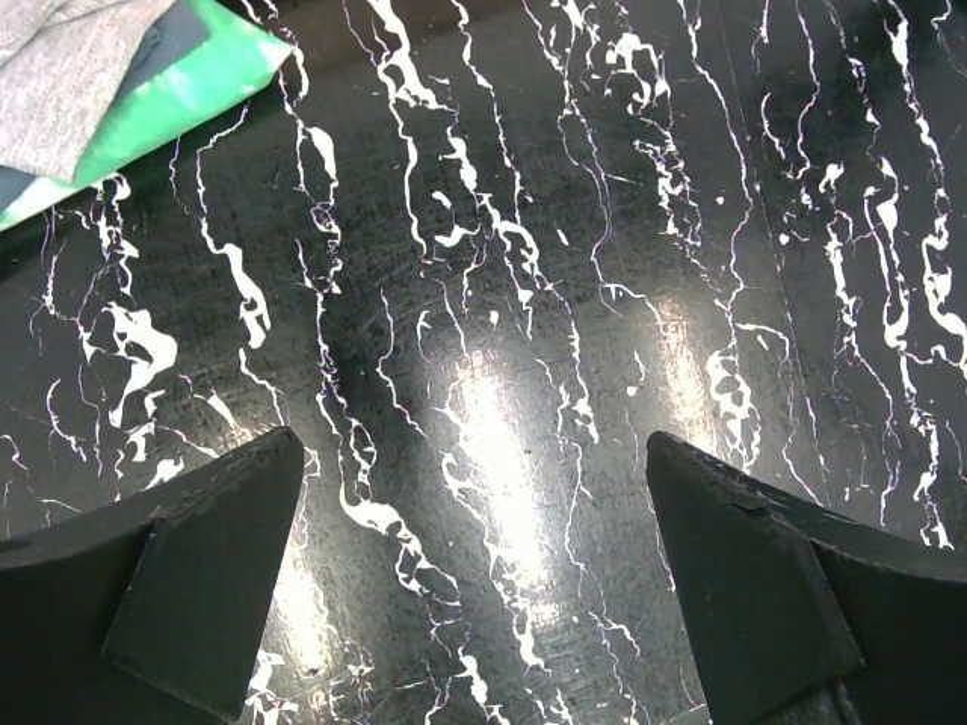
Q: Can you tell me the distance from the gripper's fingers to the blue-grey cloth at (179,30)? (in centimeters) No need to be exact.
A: 23
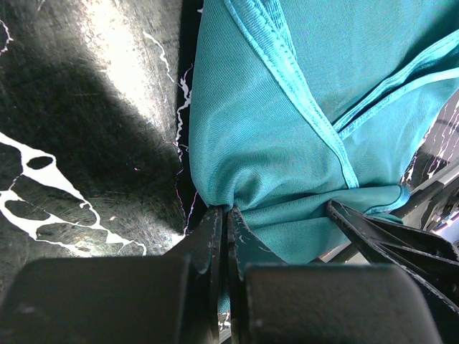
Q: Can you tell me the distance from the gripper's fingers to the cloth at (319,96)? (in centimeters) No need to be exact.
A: 8
